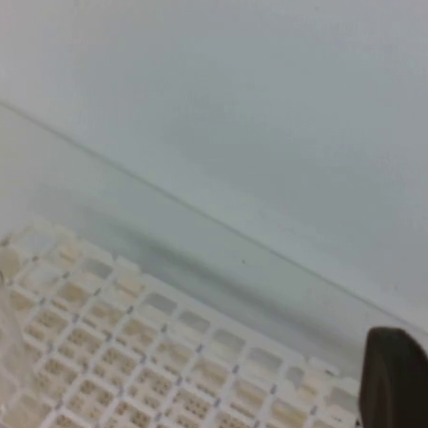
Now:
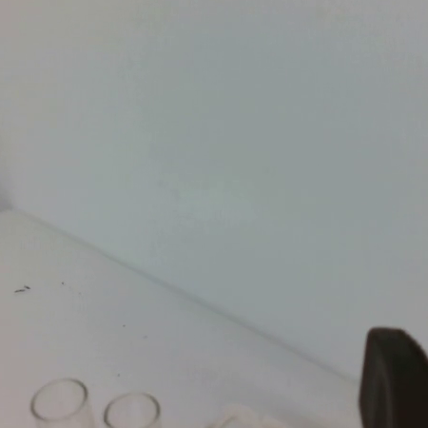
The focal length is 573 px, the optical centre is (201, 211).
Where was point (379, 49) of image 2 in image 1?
out of view
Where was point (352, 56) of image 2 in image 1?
out of view
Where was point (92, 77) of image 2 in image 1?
out of view
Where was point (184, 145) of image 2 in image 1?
out of view
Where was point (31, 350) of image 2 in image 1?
out of view
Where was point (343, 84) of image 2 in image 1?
out of view
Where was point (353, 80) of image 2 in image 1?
out of view
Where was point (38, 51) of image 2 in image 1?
out of view
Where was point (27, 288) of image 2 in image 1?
out of view
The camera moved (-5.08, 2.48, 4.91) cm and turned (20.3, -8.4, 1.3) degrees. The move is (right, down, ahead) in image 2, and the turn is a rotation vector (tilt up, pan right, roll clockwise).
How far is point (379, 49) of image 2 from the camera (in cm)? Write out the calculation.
Same point in image 1: out of view, so can't triangulate
Estimated depth ≈ 30.5 cm
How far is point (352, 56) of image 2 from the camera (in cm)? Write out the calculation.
Same point in image 1: out of view, so can't triangulate
Estimated depth ≈ 31.5 cm
